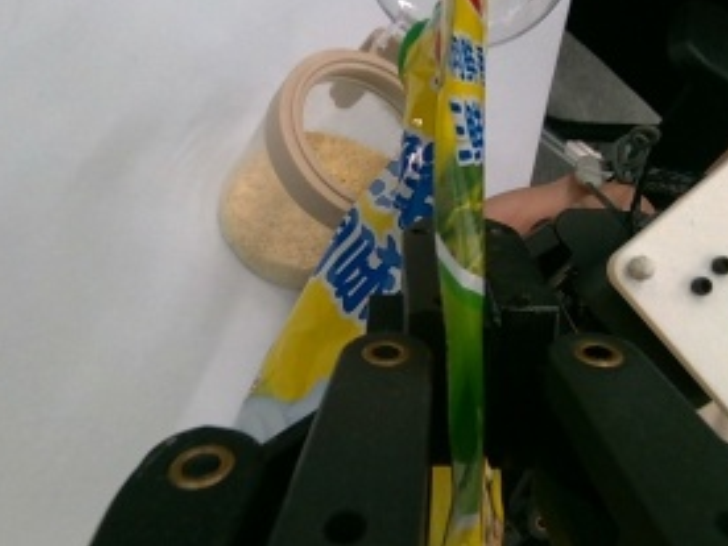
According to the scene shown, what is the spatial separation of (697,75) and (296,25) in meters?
0.286

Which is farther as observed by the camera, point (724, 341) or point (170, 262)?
point (170, 262)

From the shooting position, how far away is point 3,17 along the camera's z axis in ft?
0.885

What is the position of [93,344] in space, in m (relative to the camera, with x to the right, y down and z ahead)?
(-0.113, 0.030, 0.248)

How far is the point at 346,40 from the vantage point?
14.32 inches

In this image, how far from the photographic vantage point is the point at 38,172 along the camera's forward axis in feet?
0.844

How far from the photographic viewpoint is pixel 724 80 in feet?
1.275

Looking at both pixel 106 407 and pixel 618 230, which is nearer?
pixel 618 230

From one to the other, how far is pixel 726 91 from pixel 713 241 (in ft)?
1.080

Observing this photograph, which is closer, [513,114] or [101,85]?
[101,85]

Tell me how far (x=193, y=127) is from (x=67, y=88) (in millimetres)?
58

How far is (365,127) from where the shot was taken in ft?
0.853

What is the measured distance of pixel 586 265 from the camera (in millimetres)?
172

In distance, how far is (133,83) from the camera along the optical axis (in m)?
0.289

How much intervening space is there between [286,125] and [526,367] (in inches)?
6.29

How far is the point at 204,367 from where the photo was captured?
0.266m

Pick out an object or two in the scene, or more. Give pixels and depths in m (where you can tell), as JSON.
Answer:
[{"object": "jar", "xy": [294, 191], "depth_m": 0.219}, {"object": "pouch", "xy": [460, 241]}]

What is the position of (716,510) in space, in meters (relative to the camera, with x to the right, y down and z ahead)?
(0.031, 0.021, 0.048)
